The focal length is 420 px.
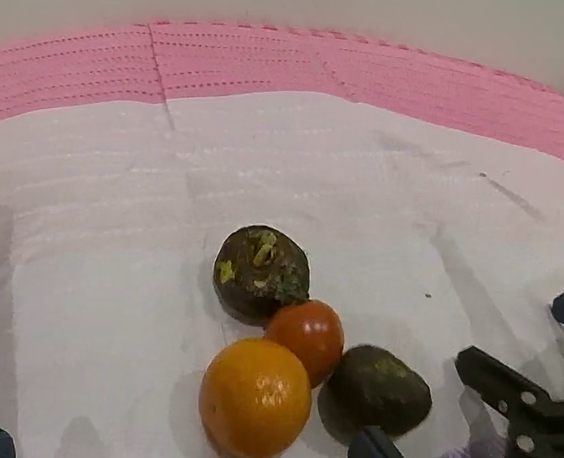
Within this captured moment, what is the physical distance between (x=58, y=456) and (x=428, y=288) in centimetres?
19.0

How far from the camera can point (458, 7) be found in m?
0.427

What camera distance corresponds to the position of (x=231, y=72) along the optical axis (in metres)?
0.312

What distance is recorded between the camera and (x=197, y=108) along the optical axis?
270 mm

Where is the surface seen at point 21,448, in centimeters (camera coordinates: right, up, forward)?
(-9.2, -7.8, 11.2)

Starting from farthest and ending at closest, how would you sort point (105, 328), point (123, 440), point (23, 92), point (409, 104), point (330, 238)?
point (409, 104) → point (23, 92) → point (330, 238) → point (105, 328) → point (123, 440)

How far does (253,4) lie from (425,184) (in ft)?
0.828

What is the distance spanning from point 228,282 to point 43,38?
12.68 inches

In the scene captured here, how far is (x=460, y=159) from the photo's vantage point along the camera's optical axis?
0.982 feet

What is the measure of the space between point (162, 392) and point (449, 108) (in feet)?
1.189

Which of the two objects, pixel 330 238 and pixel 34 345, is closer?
pixel 34 345

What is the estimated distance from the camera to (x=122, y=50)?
1.040 ft

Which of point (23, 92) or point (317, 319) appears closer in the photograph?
point (317, 319)

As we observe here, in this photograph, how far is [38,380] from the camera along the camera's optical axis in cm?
13.2

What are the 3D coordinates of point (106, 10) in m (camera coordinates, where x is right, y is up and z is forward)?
(-0.148, 0.217, 0.334)

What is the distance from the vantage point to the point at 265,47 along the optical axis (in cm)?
36.5

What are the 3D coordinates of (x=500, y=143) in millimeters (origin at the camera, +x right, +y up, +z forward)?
(216, 91, 362)

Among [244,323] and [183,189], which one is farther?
[183,189]

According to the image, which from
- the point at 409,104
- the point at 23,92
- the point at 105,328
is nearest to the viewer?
the point at 105,328

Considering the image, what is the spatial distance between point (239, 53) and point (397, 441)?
322 millimetres

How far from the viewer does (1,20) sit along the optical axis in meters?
0.295

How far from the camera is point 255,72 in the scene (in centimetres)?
32.6

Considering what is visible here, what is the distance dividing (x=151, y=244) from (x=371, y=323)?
10.9 cm
